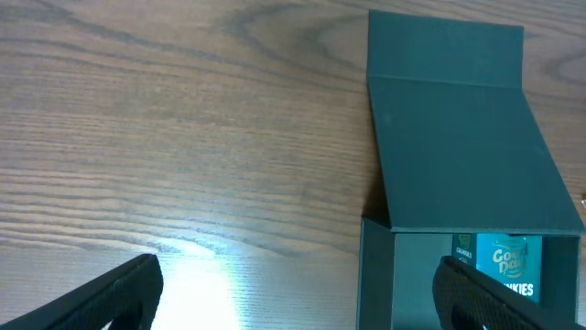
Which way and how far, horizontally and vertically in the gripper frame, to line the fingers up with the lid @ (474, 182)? Right by 18.0 cm; down by 7.3 cm.
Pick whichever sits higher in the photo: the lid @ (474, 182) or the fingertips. The lid @ (474, 182).
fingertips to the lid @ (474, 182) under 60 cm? Yes.
